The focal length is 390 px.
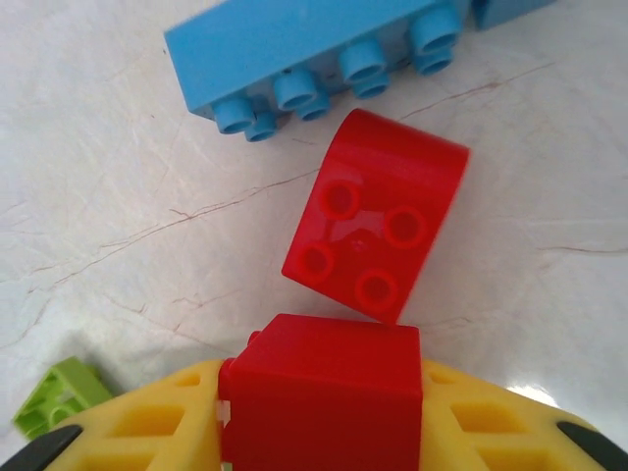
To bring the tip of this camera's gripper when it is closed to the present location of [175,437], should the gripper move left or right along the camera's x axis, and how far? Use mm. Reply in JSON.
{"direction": "left", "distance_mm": 22}

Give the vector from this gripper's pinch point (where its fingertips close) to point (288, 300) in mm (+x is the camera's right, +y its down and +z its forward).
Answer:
(-8, -15, 27)

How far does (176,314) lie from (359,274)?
0.07m

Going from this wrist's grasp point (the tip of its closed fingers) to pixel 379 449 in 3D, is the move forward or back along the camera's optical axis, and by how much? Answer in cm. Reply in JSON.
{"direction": "back", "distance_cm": 2.3}

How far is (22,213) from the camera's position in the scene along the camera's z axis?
5.65 inches

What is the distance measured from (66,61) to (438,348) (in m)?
0.15

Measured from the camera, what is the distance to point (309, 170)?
11.3cm

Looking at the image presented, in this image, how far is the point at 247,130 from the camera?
0.10m

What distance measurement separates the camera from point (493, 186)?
0.10 meters

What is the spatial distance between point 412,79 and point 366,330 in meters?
0.07

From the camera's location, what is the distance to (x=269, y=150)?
0.12 m

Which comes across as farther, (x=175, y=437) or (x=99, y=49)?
(x=99, y=49)

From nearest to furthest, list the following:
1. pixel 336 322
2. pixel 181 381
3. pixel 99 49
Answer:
pixel 181 381
pixel 336 322
pixel 99 49

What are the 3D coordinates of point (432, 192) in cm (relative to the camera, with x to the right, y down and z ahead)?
(2.8, -1.0, 8.7)

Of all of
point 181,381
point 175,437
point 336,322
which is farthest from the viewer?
point 336,322

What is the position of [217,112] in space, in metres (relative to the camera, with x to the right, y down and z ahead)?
(-0.021, -0.029, 0.088)

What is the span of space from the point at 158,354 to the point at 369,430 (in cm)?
9.1

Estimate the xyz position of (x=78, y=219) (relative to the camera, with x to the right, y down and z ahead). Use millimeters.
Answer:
(-83, -6, 137)

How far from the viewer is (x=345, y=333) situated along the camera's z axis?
9.4 centimetres

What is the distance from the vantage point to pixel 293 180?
0.12 meters

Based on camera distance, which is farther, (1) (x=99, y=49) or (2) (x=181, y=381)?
(1) (x=99, y=49)

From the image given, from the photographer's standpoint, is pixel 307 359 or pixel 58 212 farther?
pixel 58 212

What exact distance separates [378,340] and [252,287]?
0.156 feet

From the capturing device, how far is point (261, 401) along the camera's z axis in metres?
0.07

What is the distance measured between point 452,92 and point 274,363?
0.267 ft

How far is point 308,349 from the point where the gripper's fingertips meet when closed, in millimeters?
14

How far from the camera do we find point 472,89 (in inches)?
3.93
